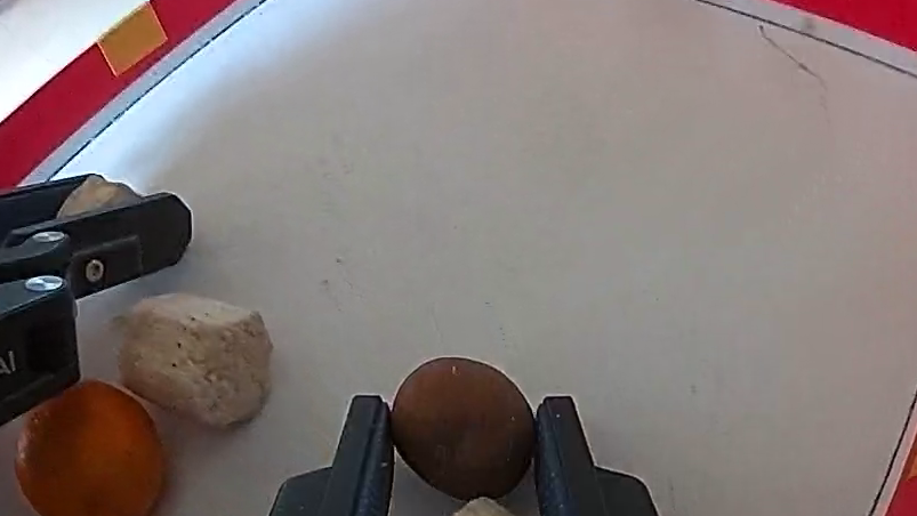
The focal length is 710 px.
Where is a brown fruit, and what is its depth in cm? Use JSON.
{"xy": [459, 412], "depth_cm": 11.4}
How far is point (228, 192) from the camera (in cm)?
19.1
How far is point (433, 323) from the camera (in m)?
0.15
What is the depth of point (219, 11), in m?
0.25
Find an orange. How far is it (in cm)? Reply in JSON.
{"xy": [91, 453], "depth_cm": 11.4}
